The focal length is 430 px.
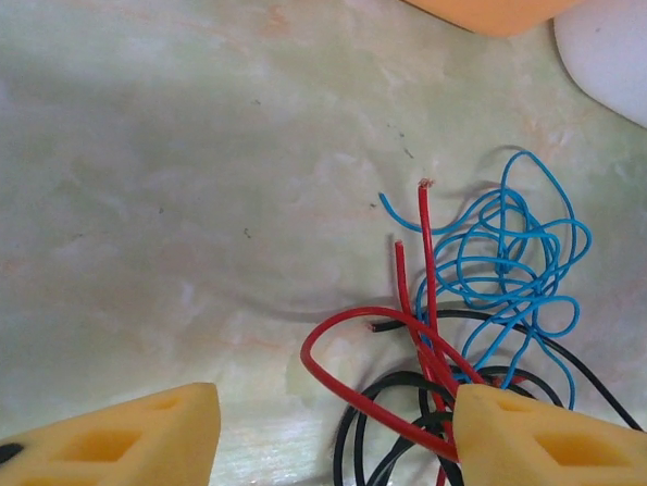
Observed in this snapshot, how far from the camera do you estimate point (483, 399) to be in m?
0.080

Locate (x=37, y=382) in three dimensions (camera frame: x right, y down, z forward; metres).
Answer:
(-0.081, 0.040, 0.122)

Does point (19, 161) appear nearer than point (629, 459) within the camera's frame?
No

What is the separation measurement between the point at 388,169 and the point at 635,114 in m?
0.164

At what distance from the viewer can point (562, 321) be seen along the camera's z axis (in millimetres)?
214

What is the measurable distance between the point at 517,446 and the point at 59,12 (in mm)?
166

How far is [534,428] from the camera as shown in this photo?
70 mm

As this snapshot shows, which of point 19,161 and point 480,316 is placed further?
point 480,316

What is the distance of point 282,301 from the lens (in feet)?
0.505

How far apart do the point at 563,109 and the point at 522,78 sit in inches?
1.29

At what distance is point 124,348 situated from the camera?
0.432ft

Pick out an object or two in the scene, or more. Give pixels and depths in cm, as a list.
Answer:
- blue coil (507, 256): 19.9 cm

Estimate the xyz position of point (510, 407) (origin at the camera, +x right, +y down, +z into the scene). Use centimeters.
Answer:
(3.5, 3.1, 7.8)

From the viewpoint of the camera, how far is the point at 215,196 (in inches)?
5.80

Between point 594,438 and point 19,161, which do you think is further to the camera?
point 19,161

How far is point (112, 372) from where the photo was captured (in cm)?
13.0

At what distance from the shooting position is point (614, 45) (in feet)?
0.649
